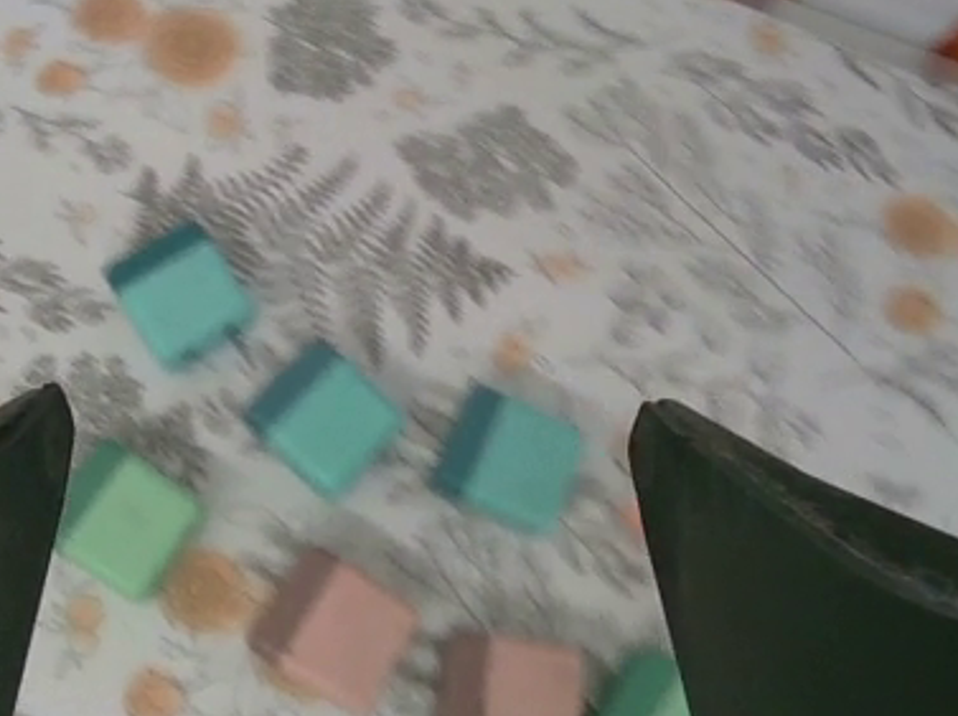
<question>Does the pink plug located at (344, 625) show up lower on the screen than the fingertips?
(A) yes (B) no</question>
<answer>A</answer>
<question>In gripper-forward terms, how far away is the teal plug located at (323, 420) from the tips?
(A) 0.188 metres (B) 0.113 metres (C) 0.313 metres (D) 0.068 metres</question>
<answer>B</answer>
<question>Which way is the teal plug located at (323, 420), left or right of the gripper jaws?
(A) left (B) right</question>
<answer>A</answer>
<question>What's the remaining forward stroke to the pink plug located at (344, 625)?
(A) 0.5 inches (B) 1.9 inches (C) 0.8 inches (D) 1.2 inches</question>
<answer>B</answer>
